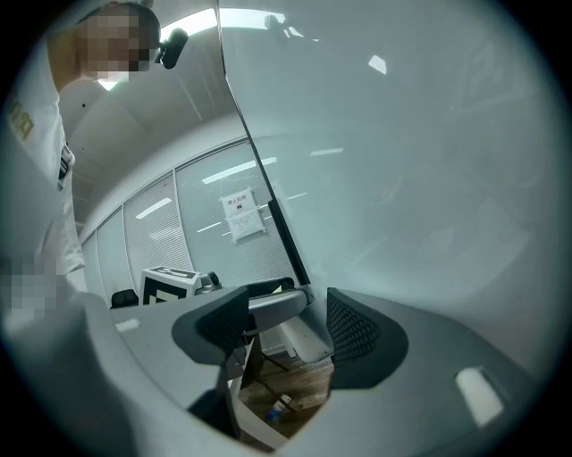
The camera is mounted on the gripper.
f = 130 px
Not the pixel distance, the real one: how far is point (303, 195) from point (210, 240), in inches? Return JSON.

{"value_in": 52.7}

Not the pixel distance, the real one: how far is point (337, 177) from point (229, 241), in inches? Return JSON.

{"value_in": 51.3}

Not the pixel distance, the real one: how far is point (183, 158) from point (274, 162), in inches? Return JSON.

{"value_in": 72.4}

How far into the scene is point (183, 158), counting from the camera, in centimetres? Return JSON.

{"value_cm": 131.3}

